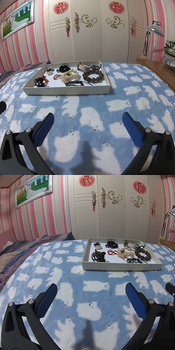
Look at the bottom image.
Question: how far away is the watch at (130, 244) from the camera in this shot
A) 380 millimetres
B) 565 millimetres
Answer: A)

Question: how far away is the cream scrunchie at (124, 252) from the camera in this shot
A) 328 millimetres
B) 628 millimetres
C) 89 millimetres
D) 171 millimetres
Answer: A)

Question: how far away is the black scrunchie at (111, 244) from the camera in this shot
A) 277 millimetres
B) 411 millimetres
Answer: B)

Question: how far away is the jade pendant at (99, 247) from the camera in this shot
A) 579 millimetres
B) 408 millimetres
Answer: B)

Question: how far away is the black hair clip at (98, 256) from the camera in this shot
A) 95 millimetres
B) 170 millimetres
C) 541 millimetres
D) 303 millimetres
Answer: D)

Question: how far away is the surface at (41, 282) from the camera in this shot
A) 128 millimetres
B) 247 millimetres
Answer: B)

